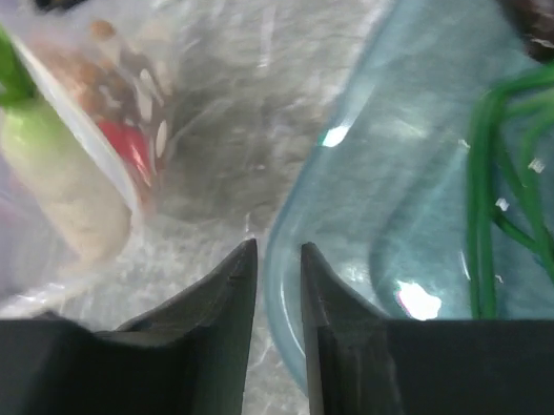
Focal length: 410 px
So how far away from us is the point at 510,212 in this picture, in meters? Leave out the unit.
0.235

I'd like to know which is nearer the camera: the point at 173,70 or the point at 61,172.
point at 61,172

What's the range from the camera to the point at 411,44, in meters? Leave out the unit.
0.276

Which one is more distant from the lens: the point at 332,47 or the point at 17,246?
point at 17,246

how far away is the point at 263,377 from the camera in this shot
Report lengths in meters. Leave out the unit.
0.372

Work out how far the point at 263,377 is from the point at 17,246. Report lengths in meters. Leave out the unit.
0.520

